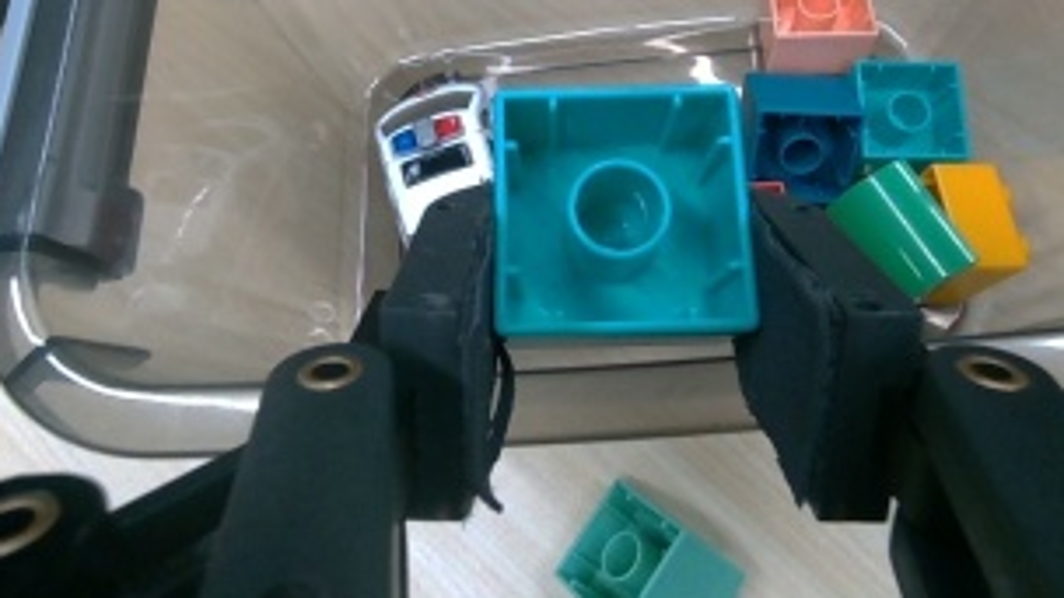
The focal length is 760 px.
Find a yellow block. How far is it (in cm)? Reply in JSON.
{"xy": [981, 211], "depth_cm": 20.8}
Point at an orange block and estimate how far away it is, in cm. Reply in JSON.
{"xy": [817, 12], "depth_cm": 24.3}
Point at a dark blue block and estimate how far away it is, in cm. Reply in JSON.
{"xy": [799, 138], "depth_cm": 22.5}
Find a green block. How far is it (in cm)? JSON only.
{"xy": [901, 229], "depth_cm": 19.5}
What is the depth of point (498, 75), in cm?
27.3
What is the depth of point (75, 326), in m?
0.13
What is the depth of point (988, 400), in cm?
6.5
